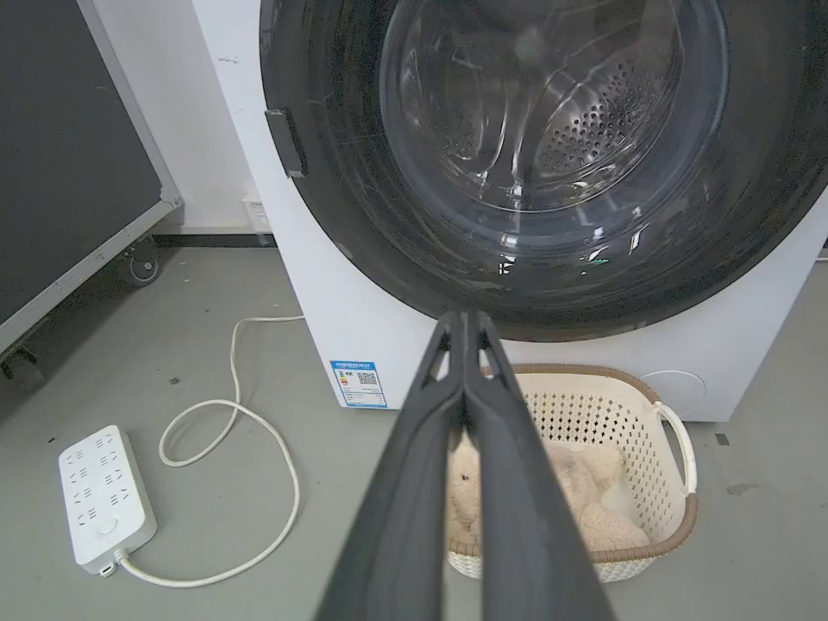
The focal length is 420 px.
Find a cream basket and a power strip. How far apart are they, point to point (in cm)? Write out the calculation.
Cream basket: pixel (592, 404), depth ≈ 58.9 cm
Power strip: pixel (113, 523), depth ≈ 56.4 cm
Gap across the image ≈ 68.8 cm
Depth gap = 58.9 - 56.4 = 2.5 cm
Straight-line distance = √(gap across the image² + depth gap²) = √(68.8² + 2.5²) = 68.8 cm
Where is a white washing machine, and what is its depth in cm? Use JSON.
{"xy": [566, 165], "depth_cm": 44.4}
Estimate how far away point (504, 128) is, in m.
0.429
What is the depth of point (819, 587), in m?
0.481
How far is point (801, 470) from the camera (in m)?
0.597
